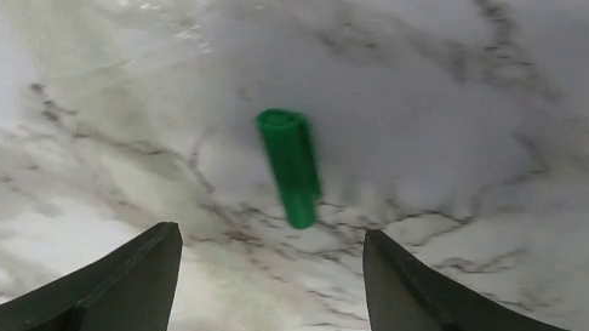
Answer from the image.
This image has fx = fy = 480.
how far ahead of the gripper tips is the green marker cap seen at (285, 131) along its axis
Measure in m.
Approx. 0.016 metres.
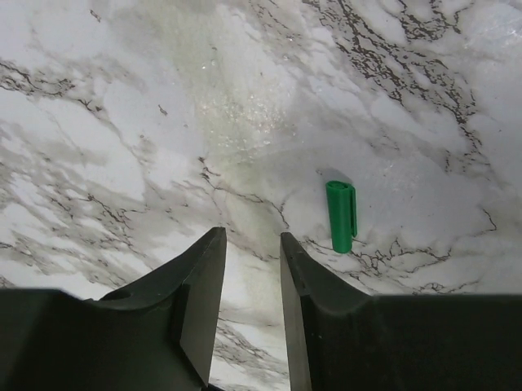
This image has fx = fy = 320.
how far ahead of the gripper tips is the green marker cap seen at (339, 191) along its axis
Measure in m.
Approx. 0.025 metres.
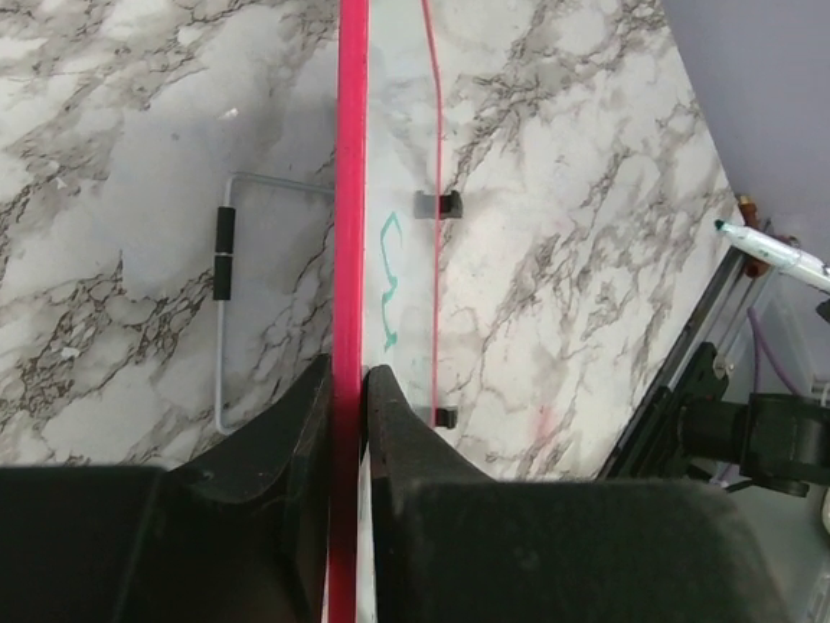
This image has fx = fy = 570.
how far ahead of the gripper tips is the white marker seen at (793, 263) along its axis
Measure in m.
Approx. 0.061 metres.
